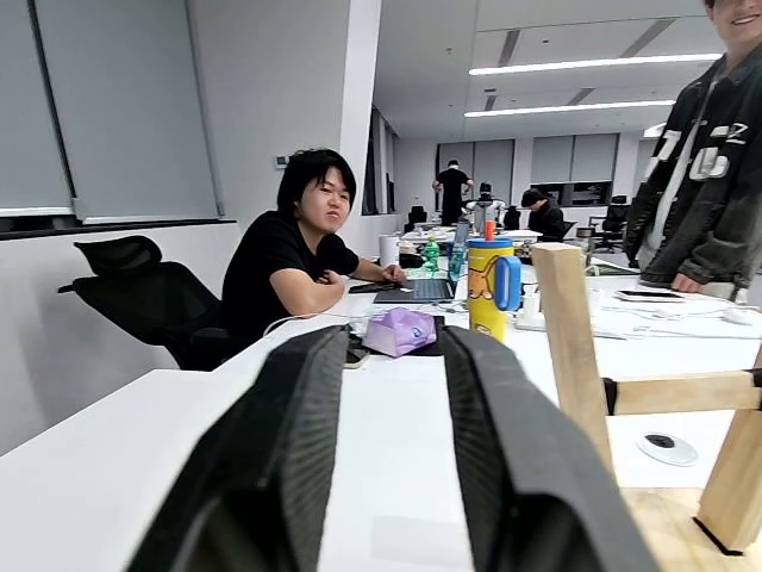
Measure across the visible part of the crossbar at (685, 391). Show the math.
Actual size ≈ 2.5 cm
Edge pixels: (685, 373), (687, 411)
Size in the image = √((687 - 685)² + (411 - 373)²) = 38 px
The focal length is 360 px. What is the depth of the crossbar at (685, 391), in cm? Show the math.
Depth = focal length × actual size / size in the image = 360 × 2.5 / 38 = 23.7 cm
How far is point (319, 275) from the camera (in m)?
1.149
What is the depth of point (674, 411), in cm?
24.0
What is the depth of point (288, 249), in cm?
99.1
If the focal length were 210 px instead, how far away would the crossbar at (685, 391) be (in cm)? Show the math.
Depth = focal length × actual size / size in the image = 210 × 2.5 / 38 = 13.8 cm
